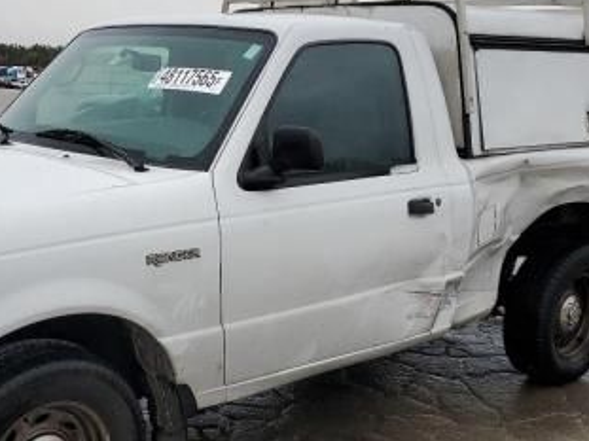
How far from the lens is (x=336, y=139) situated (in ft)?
12.8

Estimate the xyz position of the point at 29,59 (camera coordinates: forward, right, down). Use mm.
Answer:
(70965, -19917, -12169)

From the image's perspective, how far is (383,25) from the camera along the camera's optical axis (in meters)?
4.24

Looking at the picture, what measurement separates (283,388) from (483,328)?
1.96m

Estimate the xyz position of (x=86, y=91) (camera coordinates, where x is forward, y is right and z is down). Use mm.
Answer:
(4081, -895, -556)

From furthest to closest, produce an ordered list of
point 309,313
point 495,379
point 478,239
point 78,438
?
point 495,379
point 478,239
point 309,313
point 78,438

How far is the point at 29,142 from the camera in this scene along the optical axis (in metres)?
3.88

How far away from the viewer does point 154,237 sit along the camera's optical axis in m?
3.16

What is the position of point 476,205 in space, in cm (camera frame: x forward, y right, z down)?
(446, 81, -7)

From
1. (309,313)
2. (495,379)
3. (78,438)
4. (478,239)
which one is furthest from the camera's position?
(495,379)

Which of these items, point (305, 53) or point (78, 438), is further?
point (305, 53)

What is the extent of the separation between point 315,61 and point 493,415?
2.18 meters

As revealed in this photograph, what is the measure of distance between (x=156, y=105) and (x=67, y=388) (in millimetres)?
1255

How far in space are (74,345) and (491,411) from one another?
2.68 meters

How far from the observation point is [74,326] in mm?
3264

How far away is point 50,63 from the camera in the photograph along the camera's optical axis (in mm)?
4524

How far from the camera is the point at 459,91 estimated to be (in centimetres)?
448

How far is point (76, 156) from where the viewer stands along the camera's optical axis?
3.61 meters

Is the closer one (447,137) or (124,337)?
(124,337)

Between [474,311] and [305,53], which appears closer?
[305,53]

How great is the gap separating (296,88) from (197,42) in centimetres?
48

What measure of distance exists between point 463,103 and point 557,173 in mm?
783

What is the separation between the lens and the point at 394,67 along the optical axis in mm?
4242
